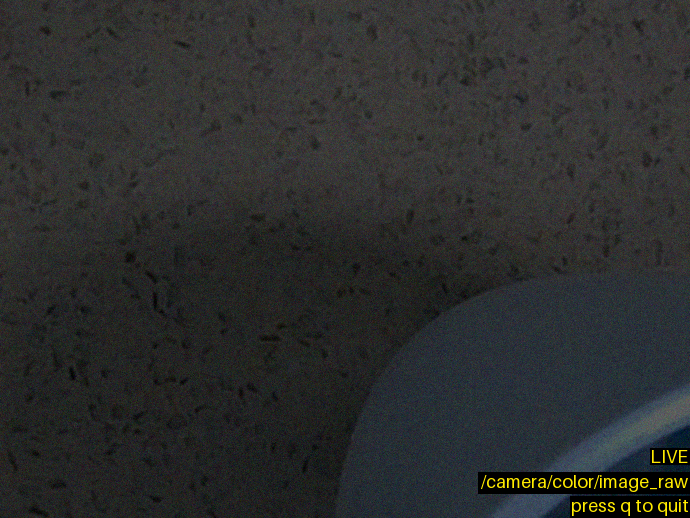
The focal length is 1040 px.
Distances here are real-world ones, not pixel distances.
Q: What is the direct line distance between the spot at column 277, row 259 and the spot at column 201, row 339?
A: 2.0 centimeters
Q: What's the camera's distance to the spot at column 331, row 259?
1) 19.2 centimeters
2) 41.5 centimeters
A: 1) 19.2 centimeters
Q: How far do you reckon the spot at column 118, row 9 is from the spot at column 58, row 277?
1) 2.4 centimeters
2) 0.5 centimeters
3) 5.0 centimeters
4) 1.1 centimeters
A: 3) 5.0 centimeters
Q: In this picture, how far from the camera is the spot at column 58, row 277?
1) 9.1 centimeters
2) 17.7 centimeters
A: 2) 17.7 centimeters
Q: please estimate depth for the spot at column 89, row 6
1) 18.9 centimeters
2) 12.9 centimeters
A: 1) 18.9 centimeters
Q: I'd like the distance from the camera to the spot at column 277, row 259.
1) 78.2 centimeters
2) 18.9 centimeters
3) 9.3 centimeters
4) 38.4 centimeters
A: 2) 18.9 centimeters
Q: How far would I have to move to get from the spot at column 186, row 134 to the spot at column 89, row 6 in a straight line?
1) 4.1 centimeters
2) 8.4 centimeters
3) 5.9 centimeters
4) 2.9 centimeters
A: 4) 2.9 centimeters
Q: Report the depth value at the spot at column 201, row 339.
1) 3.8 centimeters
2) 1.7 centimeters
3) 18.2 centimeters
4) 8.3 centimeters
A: 3) 18.2 centimeters
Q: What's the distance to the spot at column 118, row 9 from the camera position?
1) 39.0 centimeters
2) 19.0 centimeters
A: 2) 19.0 centimeters
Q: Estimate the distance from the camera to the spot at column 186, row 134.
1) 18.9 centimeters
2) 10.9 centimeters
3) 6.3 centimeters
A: 1) 18.9 centimeters
